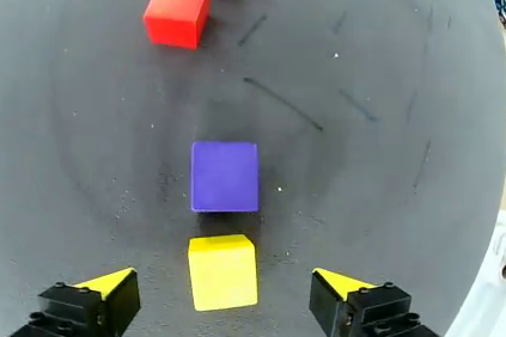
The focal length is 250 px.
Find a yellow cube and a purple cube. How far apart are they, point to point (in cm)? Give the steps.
Yellow cube: pixel (221, 261), depth ≈ 10.8 cm
Purple cube: pixel (224, 167), depth ≈ 10.9 cm
Difference across the image ≈ 4.1 cm
Depth difference = 10.9 - 10.8 = 0.1 cm
Total distance = √(difference across the image² + depth difference²) = √(4.1² + 0.1²) = 4.1 cm
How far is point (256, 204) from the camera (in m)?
0.111
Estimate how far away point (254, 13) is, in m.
0.143
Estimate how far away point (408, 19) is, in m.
0.162
